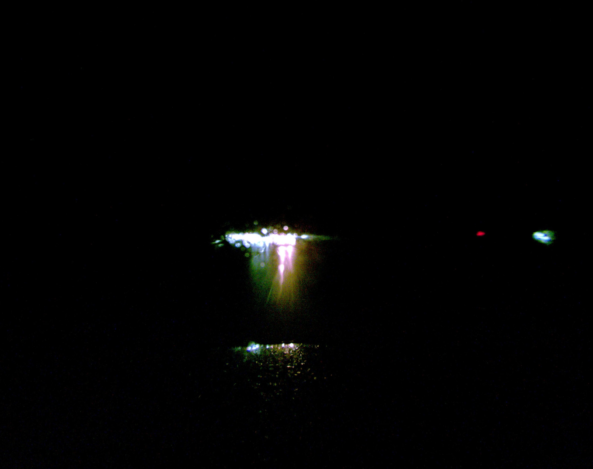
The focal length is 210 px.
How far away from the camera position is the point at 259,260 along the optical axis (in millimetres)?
14105

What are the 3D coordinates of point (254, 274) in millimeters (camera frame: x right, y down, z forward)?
(-1915, 1667, 9295)

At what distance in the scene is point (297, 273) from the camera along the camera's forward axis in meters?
9.00

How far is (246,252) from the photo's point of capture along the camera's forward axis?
20.4m

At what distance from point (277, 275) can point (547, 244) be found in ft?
75.2

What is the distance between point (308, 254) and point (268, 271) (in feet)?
21.4

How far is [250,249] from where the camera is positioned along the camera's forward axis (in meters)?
24.0

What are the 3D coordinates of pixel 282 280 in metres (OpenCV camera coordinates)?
(-0.57, 1.61, 7.76)

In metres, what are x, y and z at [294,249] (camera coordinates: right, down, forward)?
(-0.34, 1.37, 22.70)

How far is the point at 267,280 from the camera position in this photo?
7.88 metres

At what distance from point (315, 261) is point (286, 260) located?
2562 mm

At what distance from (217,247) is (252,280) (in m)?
15.1

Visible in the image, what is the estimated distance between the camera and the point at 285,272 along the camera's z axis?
9.39 metres

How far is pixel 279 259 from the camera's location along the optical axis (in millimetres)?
14015

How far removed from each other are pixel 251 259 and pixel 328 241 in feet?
66.3

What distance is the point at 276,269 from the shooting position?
1033cm

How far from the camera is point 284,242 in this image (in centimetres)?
3120
